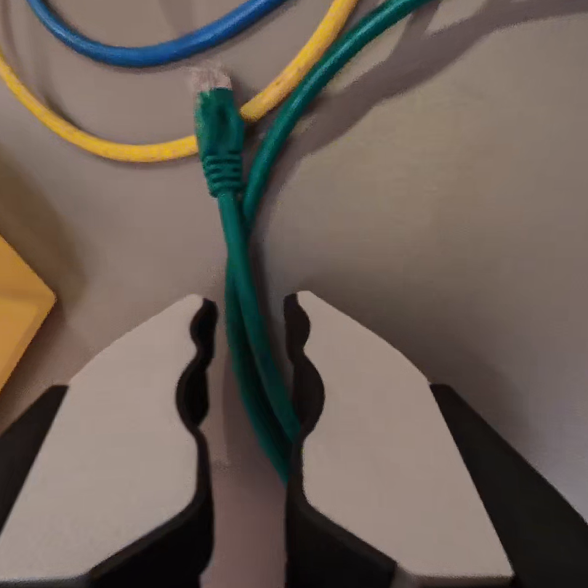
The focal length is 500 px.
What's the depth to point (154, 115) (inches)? 7.1 inches
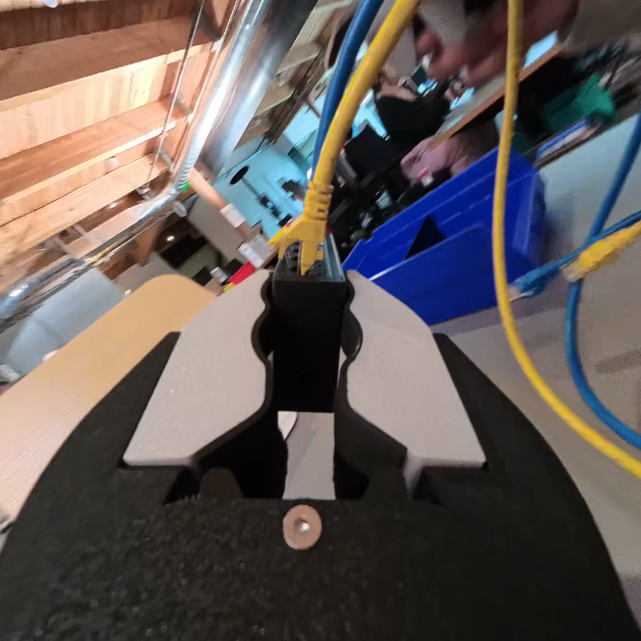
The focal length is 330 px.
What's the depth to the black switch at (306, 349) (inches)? 4.4 inches
